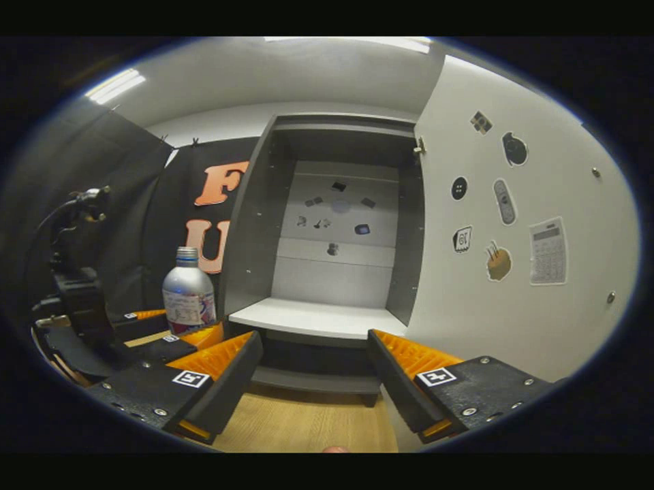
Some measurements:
Distance of the surface at (469, 222) from camera < 520 millimetres? Yes or no? -> Yes.
How far is the surface at (484, 175) from where the picture was taken? Reply in plain English. -> It's roughly 197 millimetres from the lens.
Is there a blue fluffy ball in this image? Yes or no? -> No.
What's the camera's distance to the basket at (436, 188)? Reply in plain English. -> The camera can't see the basket from here.
Locate the cabinet and estimate the distance from the camera (mm). -> (318, 224), 753 millimetres
